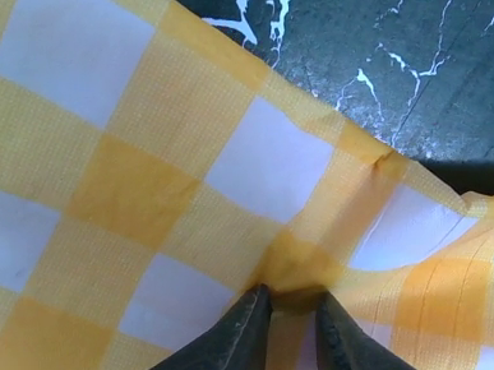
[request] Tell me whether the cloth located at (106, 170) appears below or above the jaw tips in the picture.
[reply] above
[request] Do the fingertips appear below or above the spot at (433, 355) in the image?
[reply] above
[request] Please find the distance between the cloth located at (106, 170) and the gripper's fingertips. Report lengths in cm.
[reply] 6cm
